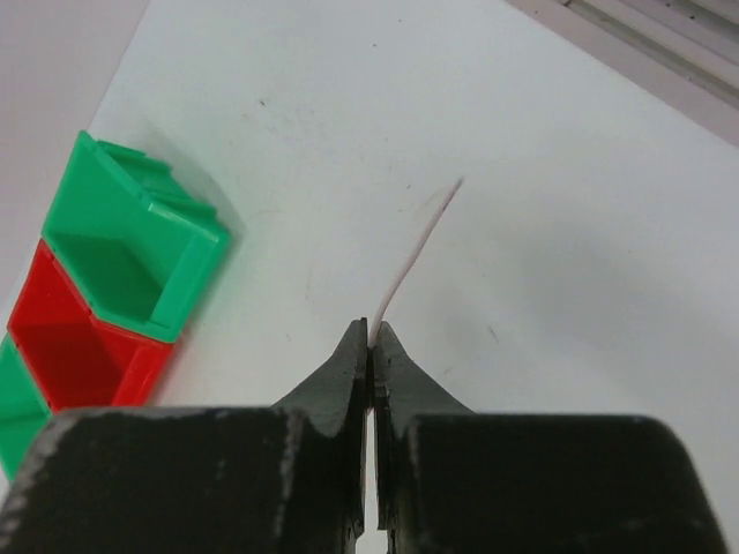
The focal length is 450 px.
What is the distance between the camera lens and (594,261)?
0.269 meters

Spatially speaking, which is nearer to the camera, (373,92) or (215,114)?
(373,92)

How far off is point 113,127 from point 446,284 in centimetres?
46.5

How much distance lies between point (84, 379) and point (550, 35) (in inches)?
20.74

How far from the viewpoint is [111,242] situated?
490 millimetres

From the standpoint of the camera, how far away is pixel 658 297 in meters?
0.251

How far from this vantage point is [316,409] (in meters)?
0.077

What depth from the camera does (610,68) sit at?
27.2 cm

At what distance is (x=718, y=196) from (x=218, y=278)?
0.392m

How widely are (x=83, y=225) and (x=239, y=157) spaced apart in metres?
0.187

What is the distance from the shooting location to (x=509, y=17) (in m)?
0.306

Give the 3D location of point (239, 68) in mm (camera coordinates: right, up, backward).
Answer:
(-124, 199, -437)

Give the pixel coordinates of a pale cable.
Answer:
(417,248)

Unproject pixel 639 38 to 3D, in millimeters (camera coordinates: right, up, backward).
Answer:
(173, 149, -282)

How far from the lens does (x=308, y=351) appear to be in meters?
0.377

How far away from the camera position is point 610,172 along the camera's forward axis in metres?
0.268

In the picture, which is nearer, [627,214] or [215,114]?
[627,214]

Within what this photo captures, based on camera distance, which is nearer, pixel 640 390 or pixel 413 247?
pixel 640 390
